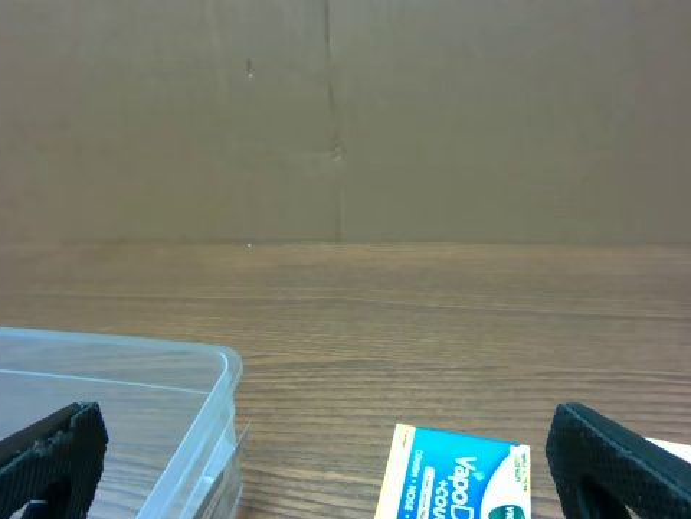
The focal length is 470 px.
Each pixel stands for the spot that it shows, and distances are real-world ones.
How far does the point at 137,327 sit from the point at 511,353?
369 mm

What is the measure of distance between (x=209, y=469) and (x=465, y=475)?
5.64 inches

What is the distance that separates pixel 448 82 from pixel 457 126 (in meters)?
0.05

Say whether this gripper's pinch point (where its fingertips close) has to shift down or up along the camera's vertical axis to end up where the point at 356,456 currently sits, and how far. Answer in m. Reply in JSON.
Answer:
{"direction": "down", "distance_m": 0.101}

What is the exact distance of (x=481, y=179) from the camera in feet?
1.94

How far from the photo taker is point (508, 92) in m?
0.54

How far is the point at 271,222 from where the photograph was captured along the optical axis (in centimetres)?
65.4

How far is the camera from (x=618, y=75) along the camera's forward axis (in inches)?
20.56

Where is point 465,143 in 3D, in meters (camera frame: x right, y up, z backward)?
(0.145, 0.141, -0.575)

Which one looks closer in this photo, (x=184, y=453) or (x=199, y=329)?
(x=184, y=453)

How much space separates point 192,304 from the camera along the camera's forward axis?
517 millimetres

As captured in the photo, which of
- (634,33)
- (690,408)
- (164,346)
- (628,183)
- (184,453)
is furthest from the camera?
(628,183)

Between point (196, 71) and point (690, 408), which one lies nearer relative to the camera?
point (690, 408)

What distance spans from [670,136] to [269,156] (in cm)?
47.1

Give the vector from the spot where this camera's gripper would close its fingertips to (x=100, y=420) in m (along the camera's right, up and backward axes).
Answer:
(-0.045, 0.001, 0.001)

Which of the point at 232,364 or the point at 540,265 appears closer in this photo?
the point at 232,364

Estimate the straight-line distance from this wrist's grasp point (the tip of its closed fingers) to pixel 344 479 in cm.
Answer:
23.8

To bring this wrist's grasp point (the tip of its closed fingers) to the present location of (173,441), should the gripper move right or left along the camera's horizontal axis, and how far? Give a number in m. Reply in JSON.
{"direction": "left", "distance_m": 0.110}

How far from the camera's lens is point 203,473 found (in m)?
0.23

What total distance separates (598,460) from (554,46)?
0.55m

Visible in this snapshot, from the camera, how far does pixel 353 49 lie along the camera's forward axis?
54.4 cm

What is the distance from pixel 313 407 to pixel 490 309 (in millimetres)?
215

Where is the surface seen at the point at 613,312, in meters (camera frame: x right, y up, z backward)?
(0.261, -0.051, -0.467)

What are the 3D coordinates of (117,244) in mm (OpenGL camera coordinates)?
(-347, 23, -690)

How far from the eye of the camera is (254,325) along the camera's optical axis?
475mm

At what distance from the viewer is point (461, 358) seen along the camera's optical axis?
413 mm

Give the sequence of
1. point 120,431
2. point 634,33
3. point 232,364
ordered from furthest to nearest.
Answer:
point 634,33 > point 120,431 > point 232,364
